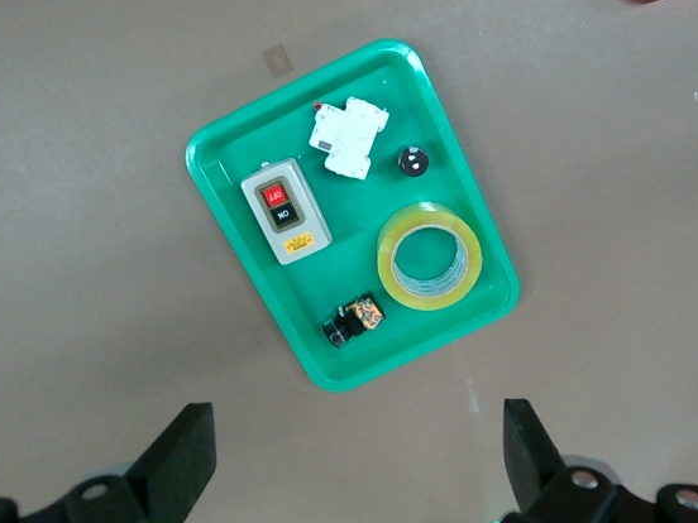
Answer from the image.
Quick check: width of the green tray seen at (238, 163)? 10.3 inches
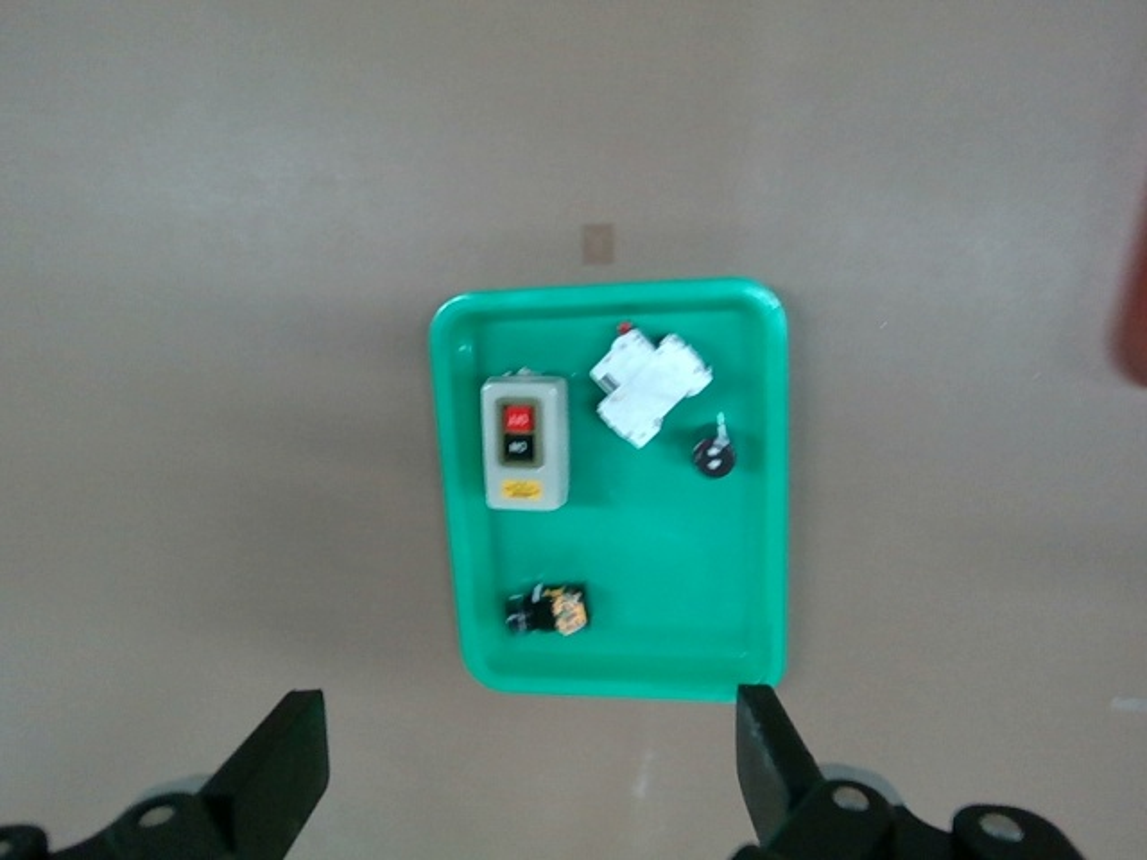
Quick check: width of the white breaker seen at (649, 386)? 3.1 inches
